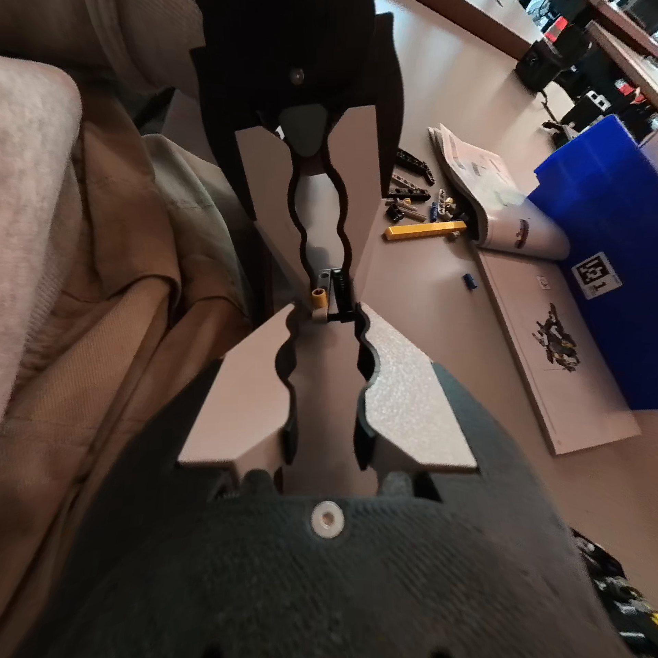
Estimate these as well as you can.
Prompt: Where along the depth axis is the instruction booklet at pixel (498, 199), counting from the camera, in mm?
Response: 299 millimetres

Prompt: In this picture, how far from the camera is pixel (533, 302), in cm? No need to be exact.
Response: 27 centimetres

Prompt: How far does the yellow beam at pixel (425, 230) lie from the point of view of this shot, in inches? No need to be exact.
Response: 10 inches

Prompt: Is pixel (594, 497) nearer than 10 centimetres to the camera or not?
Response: No

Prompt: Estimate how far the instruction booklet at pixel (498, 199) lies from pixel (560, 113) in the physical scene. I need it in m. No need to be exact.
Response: 0.54 metres

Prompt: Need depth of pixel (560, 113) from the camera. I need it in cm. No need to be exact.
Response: 60 centimetres

